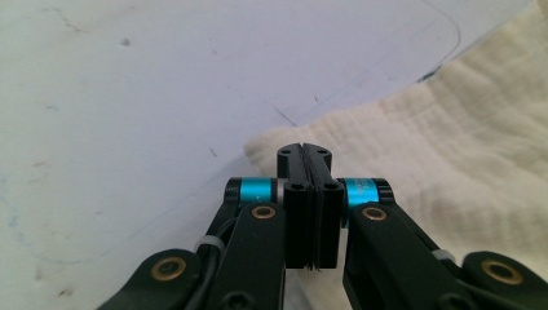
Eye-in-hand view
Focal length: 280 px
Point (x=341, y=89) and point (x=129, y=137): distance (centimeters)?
Roughly 12.1 cm.
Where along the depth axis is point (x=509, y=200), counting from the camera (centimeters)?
Roughly 11.5 cm.
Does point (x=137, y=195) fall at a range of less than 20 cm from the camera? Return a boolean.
True
